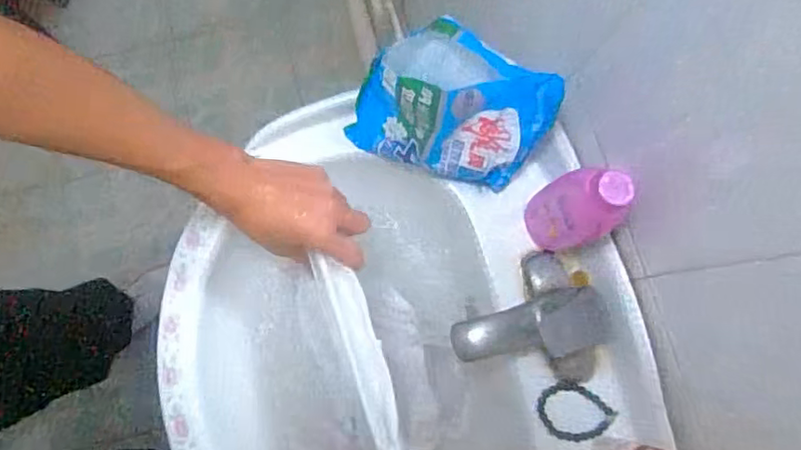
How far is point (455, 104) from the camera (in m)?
0.542
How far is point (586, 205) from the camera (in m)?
0.527
